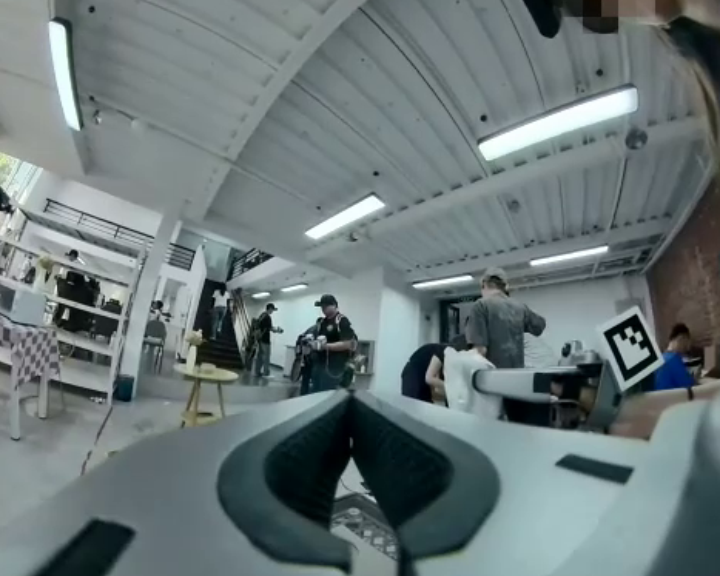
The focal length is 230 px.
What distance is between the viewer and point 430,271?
4.54 m

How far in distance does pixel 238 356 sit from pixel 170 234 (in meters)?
3.42

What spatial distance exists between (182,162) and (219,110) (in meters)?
1.01

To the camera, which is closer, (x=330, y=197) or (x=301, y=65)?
(x=301, y=65)

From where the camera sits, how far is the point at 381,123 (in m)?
1.72

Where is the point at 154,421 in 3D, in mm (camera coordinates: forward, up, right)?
(1735, -1418, -2099)

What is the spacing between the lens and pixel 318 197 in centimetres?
278.5

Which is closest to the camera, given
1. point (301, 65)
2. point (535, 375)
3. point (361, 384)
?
point (535, 375)

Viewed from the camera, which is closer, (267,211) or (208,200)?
(208,200)

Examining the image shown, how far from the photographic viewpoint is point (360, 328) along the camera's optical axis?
4.53 metres

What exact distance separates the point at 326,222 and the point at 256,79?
1558 millimetres

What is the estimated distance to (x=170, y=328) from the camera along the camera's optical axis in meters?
4.38

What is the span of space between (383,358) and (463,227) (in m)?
2.63

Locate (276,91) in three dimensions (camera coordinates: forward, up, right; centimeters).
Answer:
(127.9, 139.3, -57.8)

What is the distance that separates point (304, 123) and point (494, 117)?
1.61m

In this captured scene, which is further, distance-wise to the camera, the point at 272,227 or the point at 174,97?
the point at 272,227

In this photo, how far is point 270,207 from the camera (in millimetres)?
3026

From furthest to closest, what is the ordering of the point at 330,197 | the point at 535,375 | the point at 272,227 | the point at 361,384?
the point at 361,384 > the point at 272,227 > the point at 330,197 > the point at 535,375

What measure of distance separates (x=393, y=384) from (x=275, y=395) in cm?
216.3

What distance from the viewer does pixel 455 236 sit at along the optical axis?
11.130 feet

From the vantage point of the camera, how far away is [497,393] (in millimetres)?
205

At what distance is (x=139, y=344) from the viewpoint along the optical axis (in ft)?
7.37

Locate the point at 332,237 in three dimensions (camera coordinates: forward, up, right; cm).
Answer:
(376.5, 83.0, -45.7)
